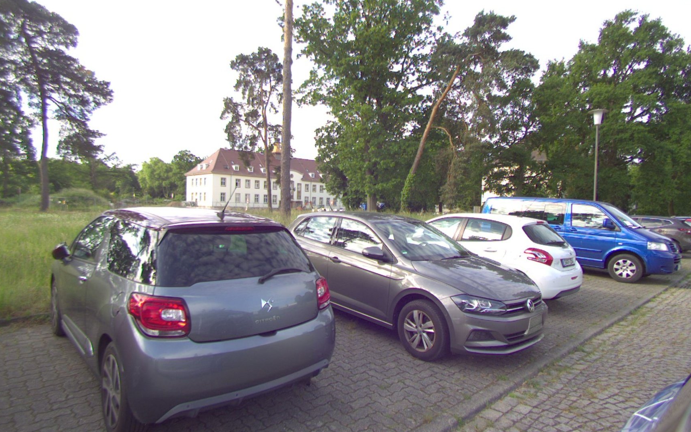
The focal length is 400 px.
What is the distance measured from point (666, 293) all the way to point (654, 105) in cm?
4999

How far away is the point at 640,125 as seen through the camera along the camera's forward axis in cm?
4706

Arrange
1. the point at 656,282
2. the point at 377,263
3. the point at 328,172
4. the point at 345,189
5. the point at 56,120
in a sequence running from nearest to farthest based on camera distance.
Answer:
the point at 377,263
the point at 656,282
the point at 56,120
the point at 345,189
the point at 328,172

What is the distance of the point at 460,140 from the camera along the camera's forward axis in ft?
135

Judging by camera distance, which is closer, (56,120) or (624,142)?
(56,120)

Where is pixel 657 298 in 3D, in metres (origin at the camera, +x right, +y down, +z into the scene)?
(6.01, 1.53, 8.03)

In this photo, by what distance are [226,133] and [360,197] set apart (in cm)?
2725

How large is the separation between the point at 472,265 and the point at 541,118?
54.0 m

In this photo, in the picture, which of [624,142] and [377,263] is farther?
[624,142]

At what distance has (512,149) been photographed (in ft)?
144

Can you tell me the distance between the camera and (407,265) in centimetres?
445

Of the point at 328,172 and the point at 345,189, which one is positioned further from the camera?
the point at 328,172

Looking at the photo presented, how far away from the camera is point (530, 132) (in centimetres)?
5091

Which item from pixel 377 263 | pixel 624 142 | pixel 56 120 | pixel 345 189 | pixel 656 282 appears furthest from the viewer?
pixel 345 189

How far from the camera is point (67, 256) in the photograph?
149 inches

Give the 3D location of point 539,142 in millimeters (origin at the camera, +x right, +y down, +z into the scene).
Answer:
(23045, -8381, 48844)

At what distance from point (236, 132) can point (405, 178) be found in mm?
23922

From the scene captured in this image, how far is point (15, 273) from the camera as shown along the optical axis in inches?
246

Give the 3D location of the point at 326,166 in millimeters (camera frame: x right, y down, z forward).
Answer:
(-3313, -8162, 68216)

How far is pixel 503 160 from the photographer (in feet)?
163

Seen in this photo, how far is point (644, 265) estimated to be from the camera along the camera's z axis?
382 inches

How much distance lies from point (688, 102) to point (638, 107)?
5545 millimetres

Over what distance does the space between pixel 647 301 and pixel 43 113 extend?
140 feet
